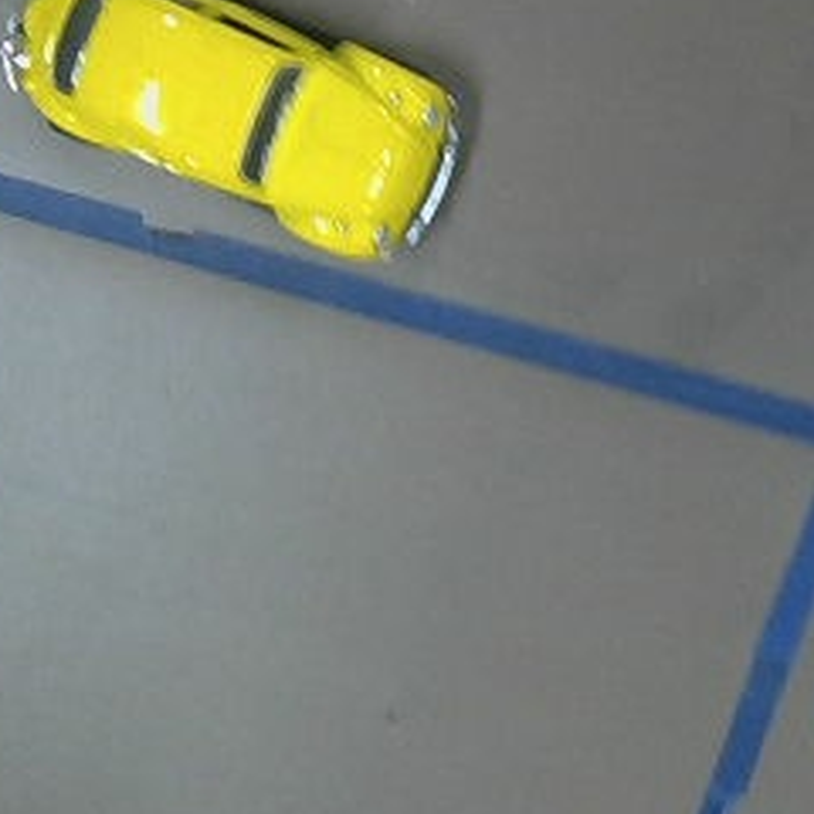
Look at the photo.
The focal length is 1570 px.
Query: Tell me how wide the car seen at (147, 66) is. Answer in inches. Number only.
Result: 1.7
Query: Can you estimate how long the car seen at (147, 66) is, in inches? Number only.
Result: 4.4
